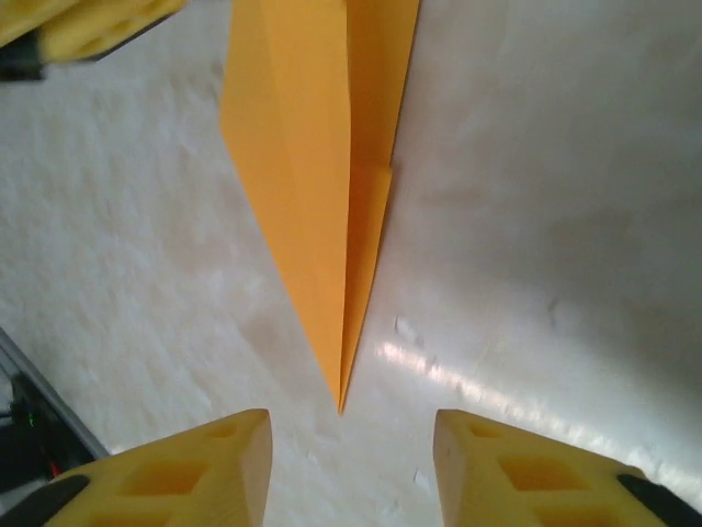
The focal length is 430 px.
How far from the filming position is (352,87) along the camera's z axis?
0.139 m

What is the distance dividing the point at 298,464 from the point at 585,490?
0.154 m

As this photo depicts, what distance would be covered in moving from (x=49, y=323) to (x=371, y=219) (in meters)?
0.381

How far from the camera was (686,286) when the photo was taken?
9.8 centimetres

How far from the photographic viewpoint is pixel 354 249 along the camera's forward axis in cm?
15.2

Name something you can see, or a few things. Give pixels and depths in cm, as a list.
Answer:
- paper plane (313, 165): 15.8 cm

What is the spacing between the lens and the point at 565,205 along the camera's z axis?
0.365 ft

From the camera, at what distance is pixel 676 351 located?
0.329 feet

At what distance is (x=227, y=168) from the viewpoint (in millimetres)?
198

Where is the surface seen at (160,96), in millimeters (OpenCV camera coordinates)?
(-101, -91, 226)

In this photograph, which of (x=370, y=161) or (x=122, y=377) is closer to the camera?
(x=370, y=161)

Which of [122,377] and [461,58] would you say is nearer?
[461,58]

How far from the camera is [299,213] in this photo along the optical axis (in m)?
0.168

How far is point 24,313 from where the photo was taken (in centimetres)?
43.9

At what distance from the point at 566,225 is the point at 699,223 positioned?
2.7cm

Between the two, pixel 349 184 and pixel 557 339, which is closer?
pixel 557 339

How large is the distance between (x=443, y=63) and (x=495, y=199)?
0.043 m

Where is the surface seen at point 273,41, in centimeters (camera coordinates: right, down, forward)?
(-2.9, -8.5, 16.1)
